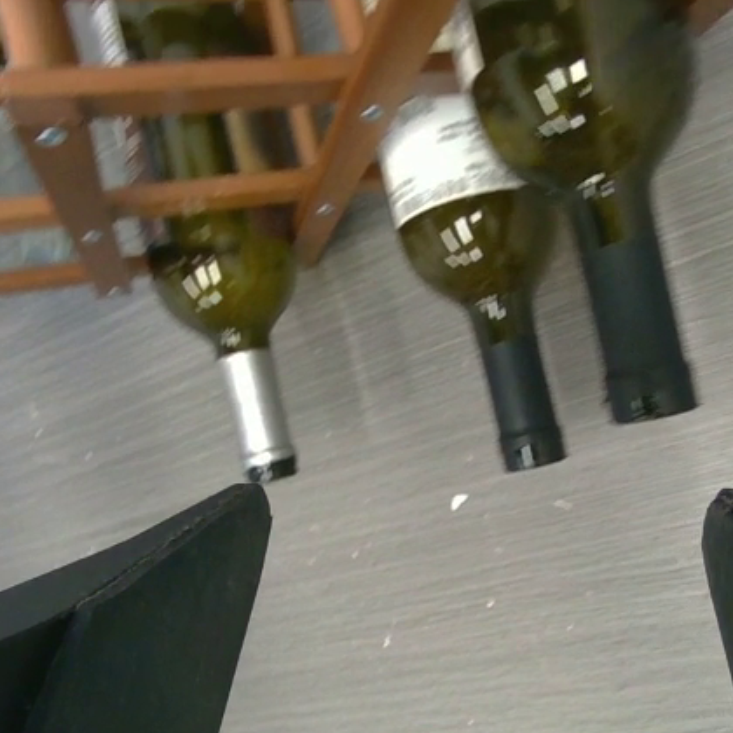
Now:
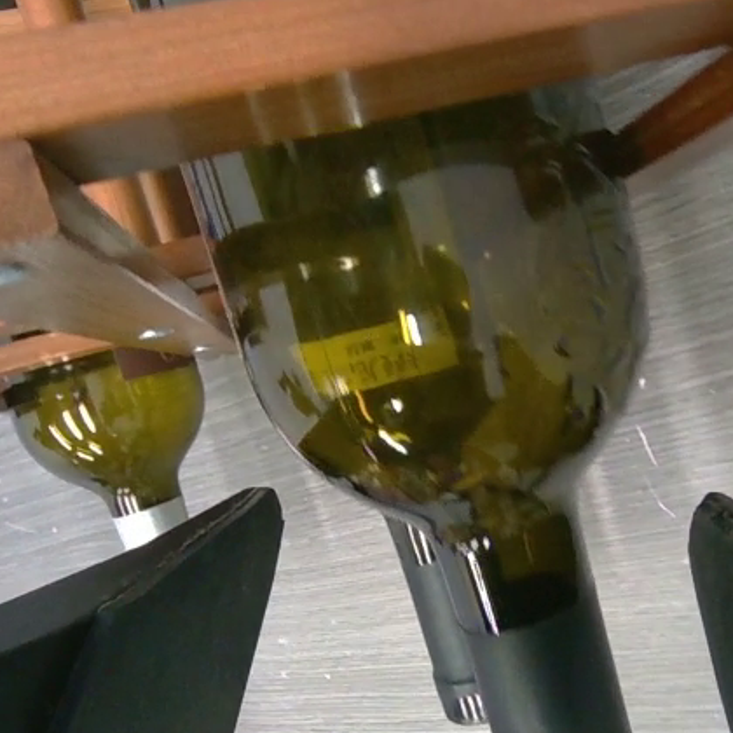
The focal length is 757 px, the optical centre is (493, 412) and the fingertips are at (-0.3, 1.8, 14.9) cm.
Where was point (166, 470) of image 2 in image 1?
[263, 325]
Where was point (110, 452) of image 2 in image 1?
[224, 303]
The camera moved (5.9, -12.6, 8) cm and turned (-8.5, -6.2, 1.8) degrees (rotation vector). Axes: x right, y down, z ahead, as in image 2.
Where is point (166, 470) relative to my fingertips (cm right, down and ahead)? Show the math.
Match in image 1: (263, 325)
Lens distortion: small
Corrected for the turn = (263, 325) rotated by (8.5, 6.2, -1.8) degrees = (341, 218)
Shift in y = 218 - 470 = -252 px
Pixels from centre = 218 - 412 = -194 px
Depth = (focal length * move down - pixels from centre * move ahead) / shift = (757 * (-12.6) - (-194) * 8) / (-252) = (-9538.2 - (-1552)) / (-252) = -7986.2 / (-252) = 31.7 cm
Right of the camera = (x - centre x) * depth / focal length = (166 - 493) * 31.7 / 757 = -13.7 cm
Down from the camera = (y - centre y) * depth / focal length = (470 - 412) * 31.7 / 757 = 2.4 cm
Offset = (right, down, depth) - fingertips = (-13.7, 2.4, 31.7) - (-0.3, 1.8, 14.9) = (-13.4, 0.6, 16.8) cm
Between the fingers? no
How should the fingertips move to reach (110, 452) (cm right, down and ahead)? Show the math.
Match in image 1: (224, 303)
Lens distortion: small
Corrected for the turn = (224, 303) rotated by (8.5, 6.2, -1.8) degrees = (301, 198)
Shift in y = 198 - 452 = -254 px
Pixels from centre = 198 - 412 = -214 px
Depth = (focal length * move down - pixels from centre * move ahead) / shift = (757 * (-12.6) - (-214) * 8) / (-254) = (-9538.2 - (-1712)) / (-254) = -7826.2 / (-254) = 30.8 cm
Right of the camera = (x - centre x) * depth / focal length = (110 - 493) * 30.8 / 757 = -15.6 cm
Down from the camera = (y - centre y) * depth / focal length = (452 - 412) * 30.8 / 757 = 1.6 cm
Offset = (right, down, depth) - fingertips = (-15.6, 1.6, 30.8) - (-0.3, 1.8, 14.9) = (-15.3, -0.2, 15.9) cm
Between the fingers? no
